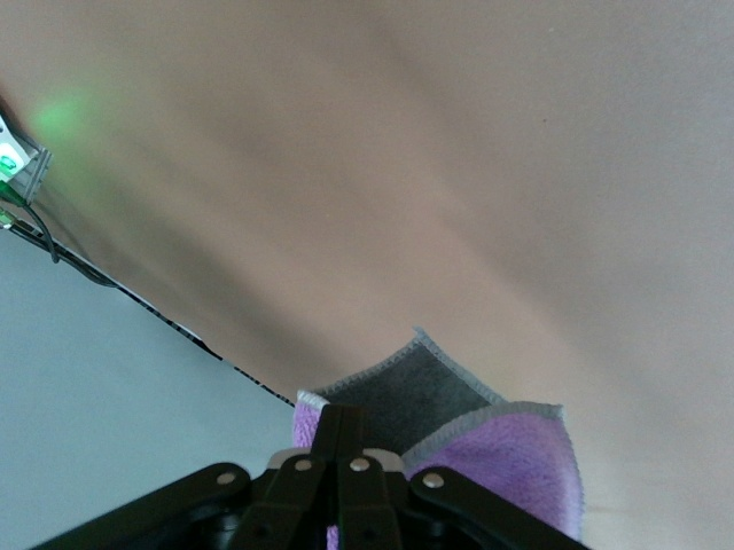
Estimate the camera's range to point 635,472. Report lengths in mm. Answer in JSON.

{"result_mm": 689}

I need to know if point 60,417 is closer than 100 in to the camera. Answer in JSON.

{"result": true}

